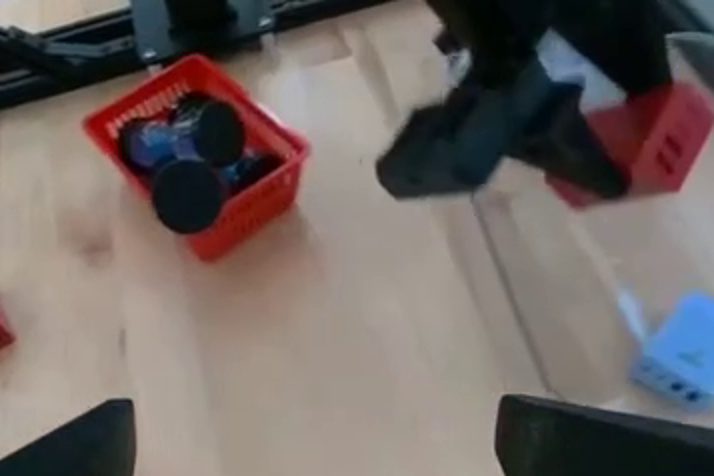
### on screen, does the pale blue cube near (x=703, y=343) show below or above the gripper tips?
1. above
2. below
1.

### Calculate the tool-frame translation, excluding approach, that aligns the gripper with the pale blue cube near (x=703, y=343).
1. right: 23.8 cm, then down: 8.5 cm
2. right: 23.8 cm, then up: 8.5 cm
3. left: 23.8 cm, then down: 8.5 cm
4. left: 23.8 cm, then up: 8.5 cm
1.

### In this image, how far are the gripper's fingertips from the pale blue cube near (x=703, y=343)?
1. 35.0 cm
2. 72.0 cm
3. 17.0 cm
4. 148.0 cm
1.

